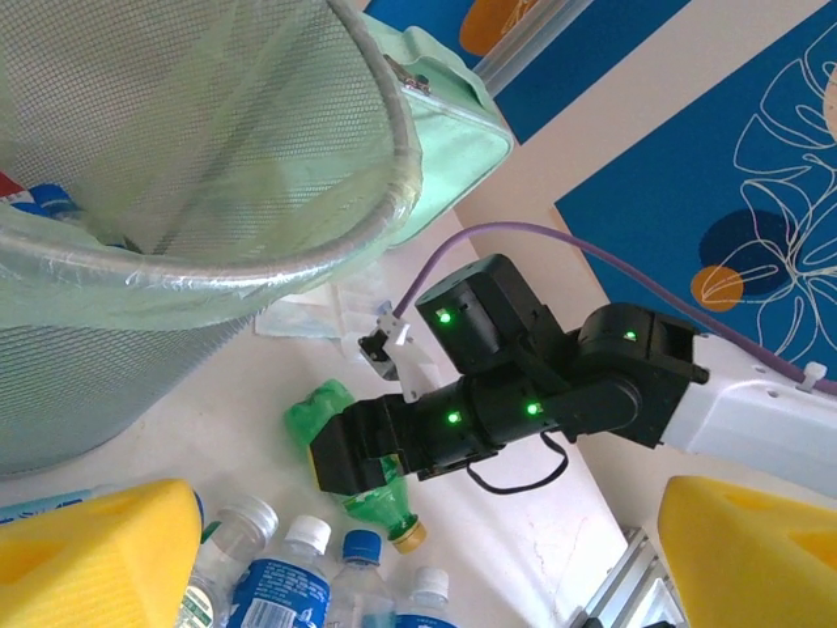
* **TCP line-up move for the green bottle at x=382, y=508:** Left 1.4 inches, down 10.4 inches.
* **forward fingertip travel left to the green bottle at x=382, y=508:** 9.8 inches.
